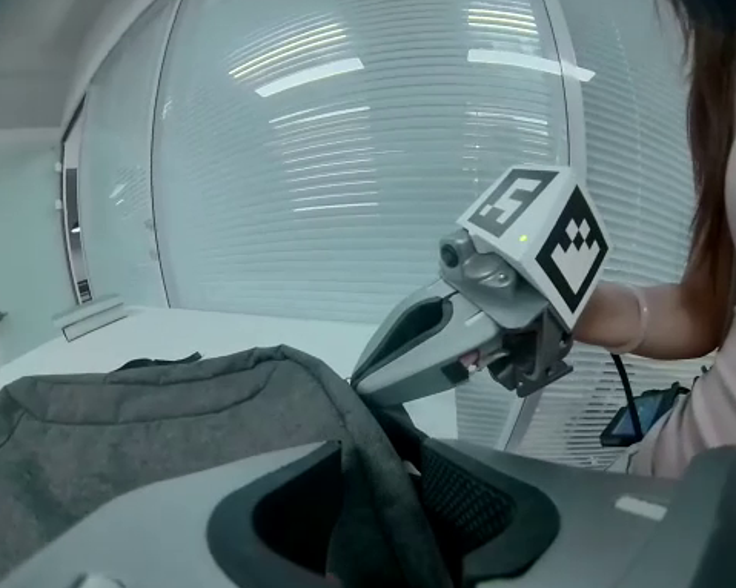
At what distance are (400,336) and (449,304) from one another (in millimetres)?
46

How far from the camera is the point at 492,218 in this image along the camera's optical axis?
0.128 metres

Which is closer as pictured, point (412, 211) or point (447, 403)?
point (447, 403)

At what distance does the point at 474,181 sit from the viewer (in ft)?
1.288

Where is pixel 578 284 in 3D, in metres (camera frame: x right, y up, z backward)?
(0.114, 0.009, -0.099)

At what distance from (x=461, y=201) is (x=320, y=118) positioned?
13.22 inches

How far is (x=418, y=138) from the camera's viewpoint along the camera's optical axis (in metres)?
0.400

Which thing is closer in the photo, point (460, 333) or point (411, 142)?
point (460, 333)

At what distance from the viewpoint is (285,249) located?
52.9 centimetres

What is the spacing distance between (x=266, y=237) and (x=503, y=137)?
0.538 m

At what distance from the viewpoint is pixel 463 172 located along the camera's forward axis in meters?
0.394

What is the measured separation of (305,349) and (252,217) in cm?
35.5

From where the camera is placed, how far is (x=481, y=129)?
364 mm

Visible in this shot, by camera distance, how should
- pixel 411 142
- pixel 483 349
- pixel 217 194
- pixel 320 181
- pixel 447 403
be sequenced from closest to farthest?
pixel 483 349, pixel 447 403, pixel 411 142, pixel 320 181, pixel 217 194

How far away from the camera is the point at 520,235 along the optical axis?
3.93 inches

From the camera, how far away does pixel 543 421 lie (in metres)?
0.508

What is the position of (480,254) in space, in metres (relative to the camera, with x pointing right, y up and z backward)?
(0.072, 0.027, -0.141)

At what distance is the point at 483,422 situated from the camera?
569mm

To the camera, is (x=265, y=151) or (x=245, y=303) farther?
(x=245, y=303)

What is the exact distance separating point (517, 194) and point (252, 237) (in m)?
0.568

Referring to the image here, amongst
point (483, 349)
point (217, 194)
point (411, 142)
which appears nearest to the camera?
point (483, 349)

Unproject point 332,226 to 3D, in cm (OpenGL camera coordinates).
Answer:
(-7.5, 14.4, -48.7)

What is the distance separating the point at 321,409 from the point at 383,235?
393mm
